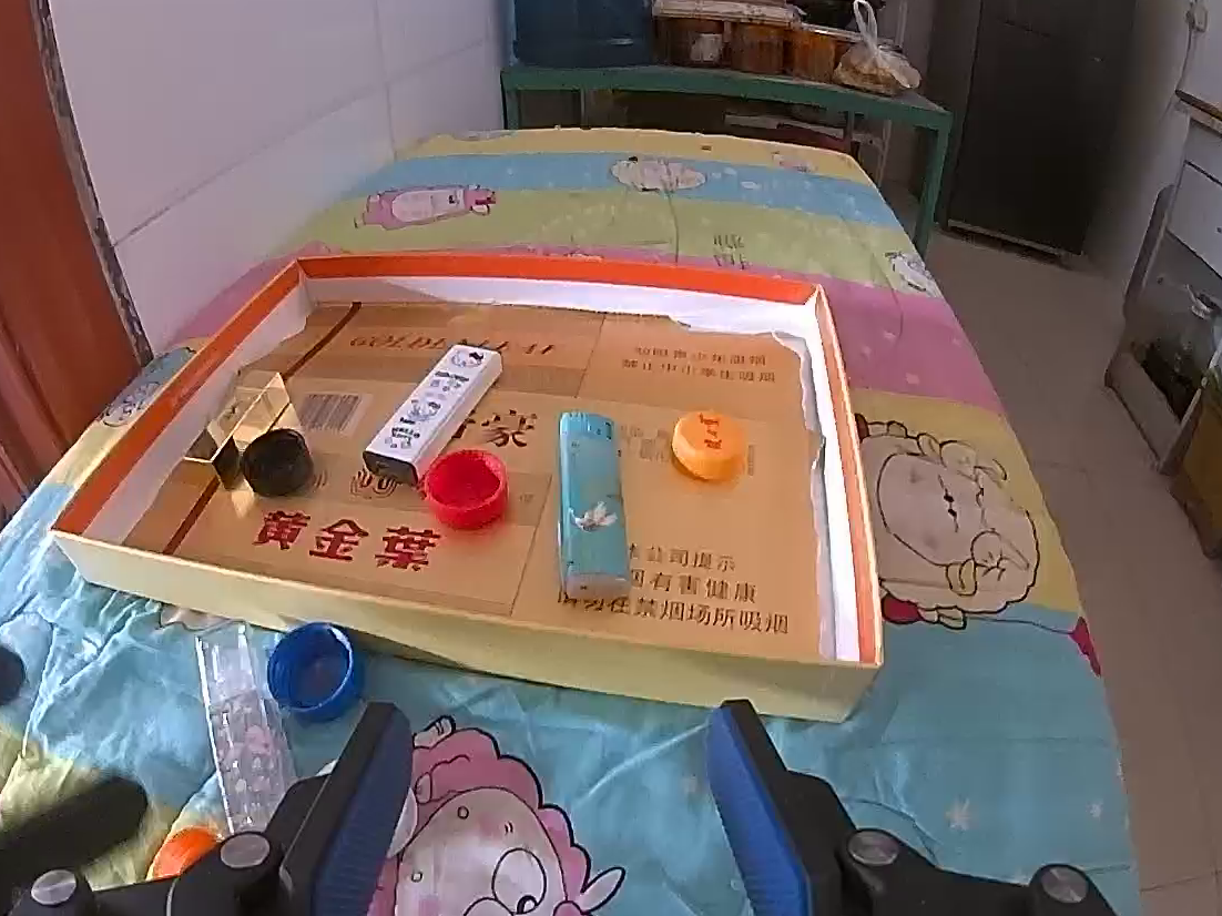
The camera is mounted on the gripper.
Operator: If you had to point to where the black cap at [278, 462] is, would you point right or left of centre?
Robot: Left.
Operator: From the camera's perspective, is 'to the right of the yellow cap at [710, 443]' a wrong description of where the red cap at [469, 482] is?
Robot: Yes.
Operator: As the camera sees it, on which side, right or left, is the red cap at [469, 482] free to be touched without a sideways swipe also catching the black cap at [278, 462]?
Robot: Right.
